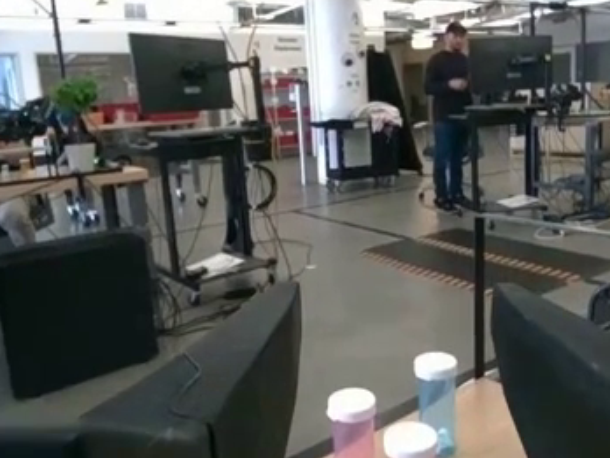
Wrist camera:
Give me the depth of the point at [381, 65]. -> ~405.1 cm.
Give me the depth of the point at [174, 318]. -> ~279.4 cm.
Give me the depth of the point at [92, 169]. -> ~230.2 cm.
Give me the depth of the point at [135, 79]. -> ~216.5 cm.
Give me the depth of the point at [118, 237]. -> ~235.1 cm.
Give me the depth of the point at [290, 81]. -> ~435.9 cm.
